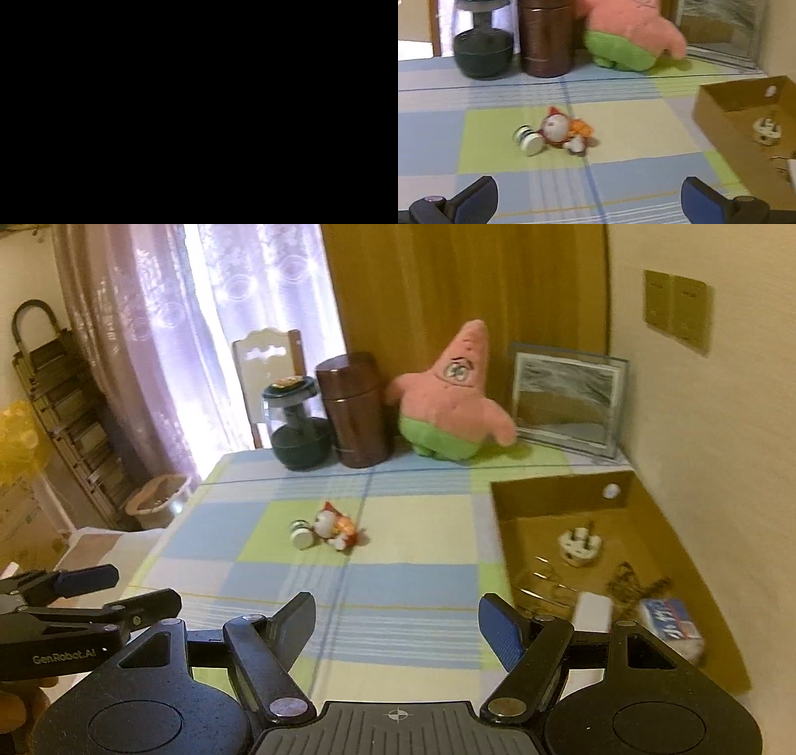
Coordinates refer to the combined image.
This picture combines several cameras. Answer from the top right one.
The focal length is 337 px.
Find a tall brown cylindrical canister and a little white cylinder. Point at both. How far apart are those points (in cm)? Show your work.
Tall brown cylindrical canister: at (546, 22), depth ≈ 58.5 cm
Little white cylinder: at (528, 140), depth ≈ 44.8 cm
Offset across the image ≈ 19.3 cm
Depth offset = 58.5 - 44.8 = 13.7 cm
Distance = √(offset across the image² + depth offset²) = √(19.3² + 13.7²) = 23.7 cm
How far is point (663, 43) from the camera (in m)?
0.636
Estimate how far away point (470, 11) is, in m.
0.552
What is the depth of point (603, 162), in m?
0.460
